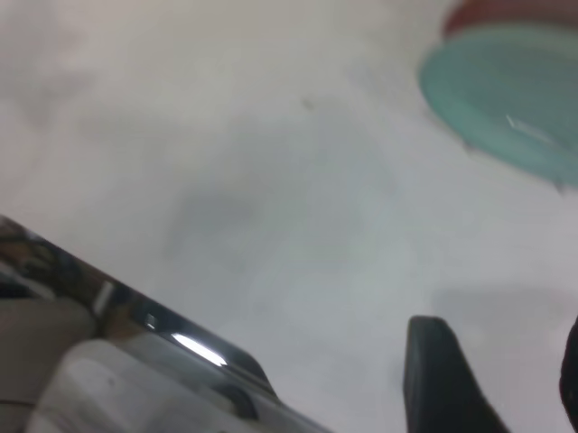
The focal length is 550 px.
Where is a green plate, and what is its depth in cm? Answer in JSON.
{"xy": [500, 83], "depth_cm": 47.0}
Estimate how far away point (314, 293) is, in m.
0.512
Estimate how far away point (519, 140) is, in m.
0.488
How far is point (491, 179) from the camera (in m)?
0.492
